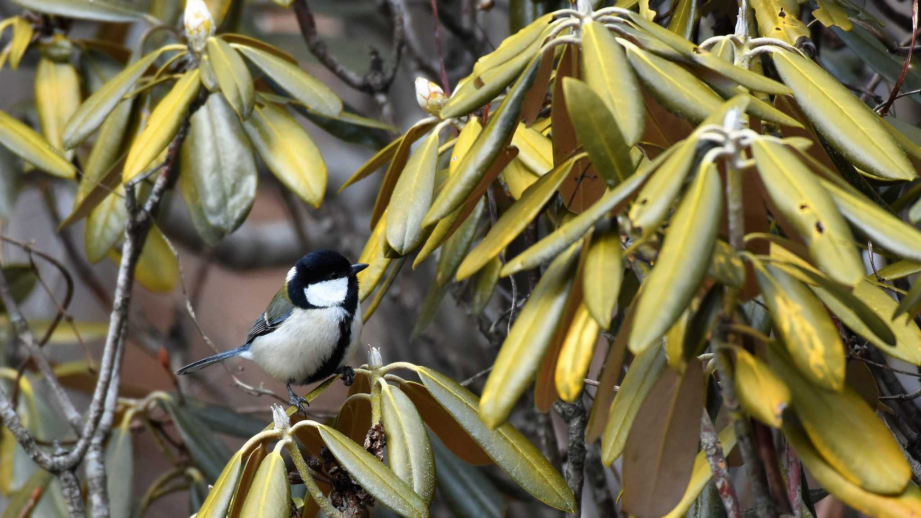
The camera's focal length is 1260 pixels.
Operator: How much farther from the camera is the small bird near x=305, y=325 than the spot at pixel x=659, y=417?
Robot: 246 millimeters.
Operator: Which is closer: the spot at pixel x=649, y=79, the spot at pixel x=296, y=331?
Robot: The spot at pixel x=649, y=79.
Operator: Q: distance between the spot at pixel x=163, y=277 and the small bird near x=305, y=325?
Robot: 124 millimeters.
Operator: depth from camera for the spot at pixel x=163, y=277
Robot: 785 millimeters.
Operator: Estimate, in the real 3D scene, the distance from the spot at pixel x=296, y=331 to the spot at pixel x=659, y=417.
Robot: 300 millimeters.
